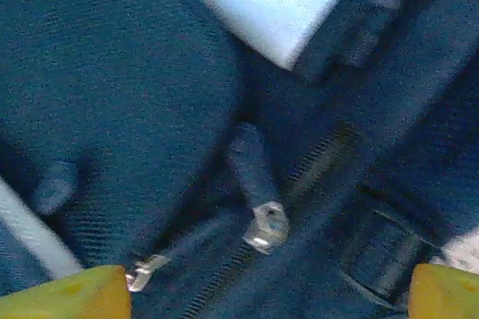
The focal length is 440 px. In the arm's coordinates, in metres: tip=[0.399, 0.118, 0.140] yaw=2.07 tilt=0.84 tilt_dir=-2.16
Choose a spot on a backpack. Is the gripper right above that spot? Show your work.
Backpack: pixel (267, 134)
Where the gripper would land: (366, 267)
Offset right in the image ≈ -0.026 m
Offset up in the image ≈ 0.047 m
Image right, in the arm's axes = (cos(yaw), sin(yaw)) = (cos(2.07), sin(2.07)) = (-0.479, 0.878)
Image up, in the arm's axes = (-sin(yaw), cos(yaw)) = (-0.878, -0.479)
Move = offset right × image right + offset up × image up = -0.026 × (-0.479, 0.878) + 0.047 × (-0.878, -0.479) = (-0.029, -0.045) m
New position = tip + move = (0.399, 0.118) + (-0.029, -0.045) = (0.370, 0.073) m
Distance to move = √((-0.029)² + (-0.045)²) = 0.054 m
Lined up (within 0.02 m)? 0.054 ≥ 0.02, so no
